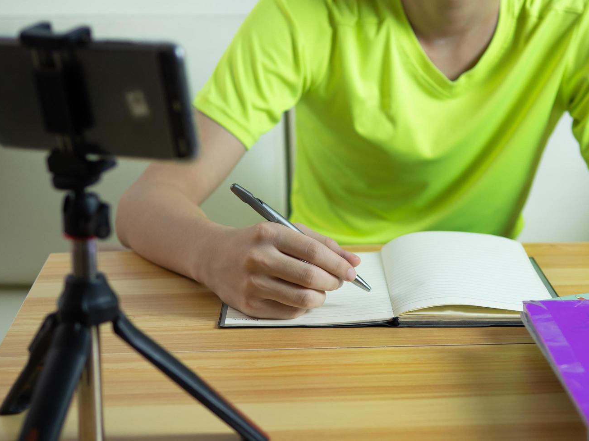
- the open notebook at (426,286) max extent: 26.4 cm.
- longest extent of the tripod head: 12.3 cm.
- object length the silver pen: 14.7 cm.
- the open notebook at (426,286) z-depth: 81.1 cm.
